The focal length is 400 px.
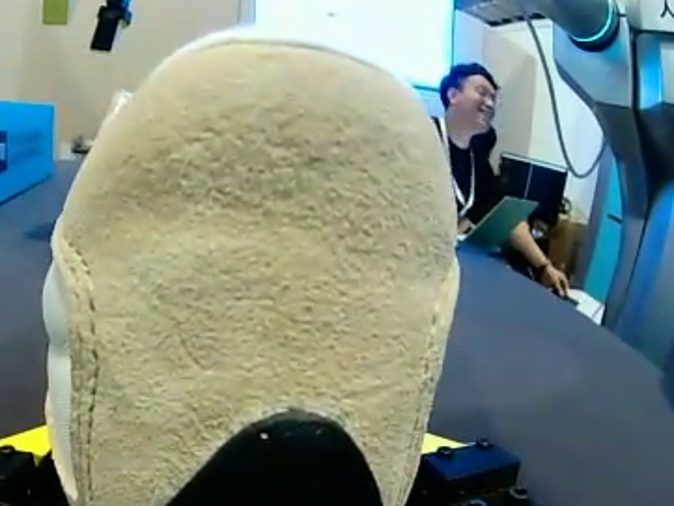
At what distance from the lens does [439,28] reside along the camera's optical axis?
5.430 feet

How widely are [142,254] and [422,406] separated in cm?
5.2

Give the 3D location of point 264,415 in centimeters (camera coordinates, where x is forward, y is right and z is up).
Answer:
(5.2, -0.9, -2.3)

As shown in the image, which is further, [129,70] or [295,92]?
[129,70]

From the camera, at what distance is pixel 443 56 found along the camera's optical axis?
1697 millimetres

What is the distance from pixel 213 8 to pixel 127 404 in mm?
2543

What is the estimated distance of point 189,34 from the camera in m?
2.007

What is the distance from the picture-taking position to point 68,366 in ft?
0.151

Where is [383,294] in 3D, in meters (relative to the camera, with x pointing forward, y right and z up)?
(0.059, 0.007, -0.006)

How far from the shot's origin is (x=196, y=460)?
0.049 m

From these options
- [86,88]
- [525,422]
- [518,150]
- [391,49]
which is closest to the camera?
[525,422]

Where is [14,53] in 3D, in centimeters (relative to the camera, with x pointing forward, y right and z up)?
(169.2, -198.0, 139.9)

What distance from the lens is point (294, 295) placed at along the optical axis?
5.4 cm

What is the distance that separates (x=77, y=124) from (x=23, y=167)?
6.811ft

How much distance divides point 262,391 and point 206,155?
0.110 feet

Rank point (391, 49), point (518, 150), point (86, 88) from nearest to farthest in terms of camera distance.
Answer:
point (391, 49) < point (86, 88) < point (518, 150)

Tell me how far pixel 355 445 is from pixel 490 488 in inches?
1.68

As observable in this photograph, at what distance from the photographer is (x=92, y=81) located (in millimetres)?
1955

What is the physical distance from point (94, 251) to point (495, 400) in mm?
206

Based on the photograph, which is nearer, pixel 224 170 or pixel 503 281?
pixel 224 170

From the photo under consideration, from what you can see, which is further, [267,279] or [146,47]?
[146,47]

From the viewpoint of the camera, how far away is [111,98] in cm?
202.0

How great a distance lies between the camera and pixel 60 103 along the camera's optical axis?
1940 millimetres
